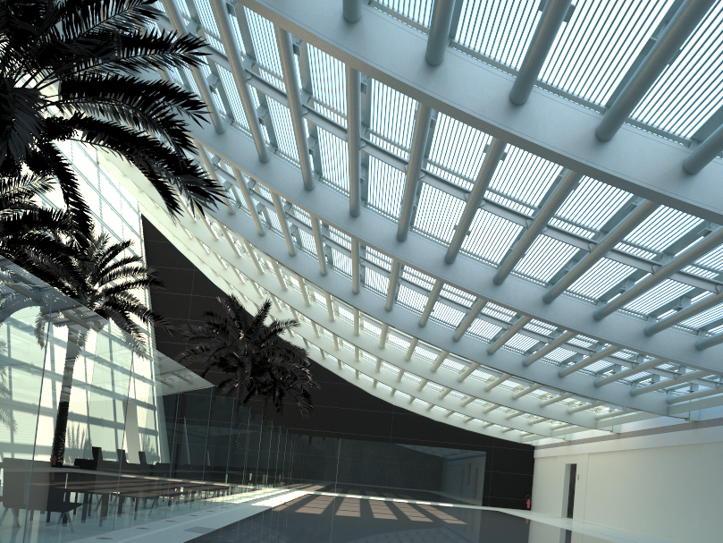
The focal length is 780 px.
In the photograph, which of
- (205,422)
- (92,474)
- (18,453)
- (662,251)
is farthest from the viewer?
(205,422)

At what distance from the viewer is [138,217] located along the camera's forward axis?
40.0 m

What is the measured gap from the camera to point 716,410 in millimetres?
18738

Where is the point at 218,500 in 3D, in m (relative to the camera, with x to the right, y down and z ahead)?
(-3.36, 5.28, 17.62)

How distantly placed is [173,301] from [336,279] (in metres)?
21.0

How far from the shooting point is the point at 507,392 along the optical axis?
25.8 meters

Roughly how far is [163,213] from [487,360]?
1847 cm

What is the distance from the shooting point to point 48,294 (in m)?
7.86

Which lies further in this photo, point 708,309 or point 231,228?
point 231,228

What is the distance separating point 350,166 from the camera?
1238 centimetres

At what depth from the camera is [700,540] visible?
18386 mm

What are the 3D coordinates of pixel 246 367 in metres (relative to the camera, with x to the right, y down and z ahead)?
(-3.77, 3.10, 25.40)

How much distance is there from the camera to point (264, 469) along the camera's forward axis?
84.4ft

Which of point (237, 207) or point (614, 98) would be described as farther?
point (237, 207)

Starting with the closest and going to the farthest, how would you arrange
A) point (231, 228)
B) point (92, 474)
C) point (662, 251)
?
point (92, 474) < point (662, 251) < point (231, 228)

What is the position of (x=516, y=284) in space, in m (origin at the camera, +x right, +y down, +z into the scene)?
(2.79, 0.25, 14.25)

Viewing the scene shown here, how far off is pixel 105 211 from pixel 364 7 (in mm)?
27676

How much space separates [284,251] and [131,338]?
1027cm

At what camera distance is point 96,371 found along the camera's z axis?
30.3 feet

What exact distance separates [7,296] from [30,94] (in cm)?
213

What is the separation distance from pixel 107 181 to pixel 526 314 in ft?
84.6

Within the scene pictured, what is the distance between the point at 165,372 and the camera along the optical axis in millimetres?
12419
